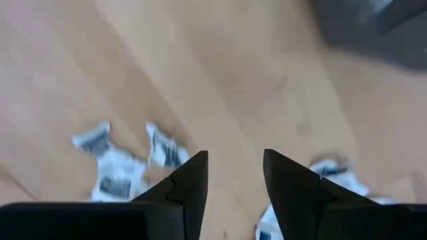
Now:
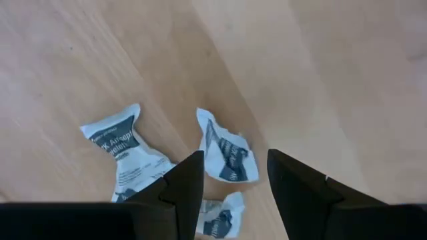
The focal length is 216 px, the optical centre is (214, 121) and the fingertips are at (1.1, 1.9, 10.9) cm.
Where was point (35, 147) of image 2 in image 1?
[40, 152]
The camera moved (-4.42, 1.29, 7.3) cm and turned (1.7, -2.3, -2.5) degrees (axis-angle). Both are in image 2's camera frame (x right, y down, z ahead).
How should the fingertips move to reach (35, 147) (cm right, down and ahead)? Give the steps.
In image 1: (40, 152)
Lens distortion: small
Without the rotation = (40, 152) rotated by (-1.7, 2.3, 2.5) degrees = (52, 150)
Disparity in x = 52 - 35 = 17 px
Pixels from centre = 52 - 214 = -162 px
Depth = (focal length · move right - pixels from centre · move ahead) / disparity = (216 · (-4.42) - (-162) · 7.3) / 17 = (-954.72 - (-1182.6)) / 17 = 227.88 / 17 = 13.4 cm
Right of the camera ≈ -11.3 cm
Down from the camera ≈ 1.6 cm
From the fingertips = (right, down, depth) - fingertips = (-11.3, 1.6, 13.4) - (1.1, 1.9, 10.9) = (-12.4, -0.3, 2.5) cm
Would closing now pinch that exact spot? no
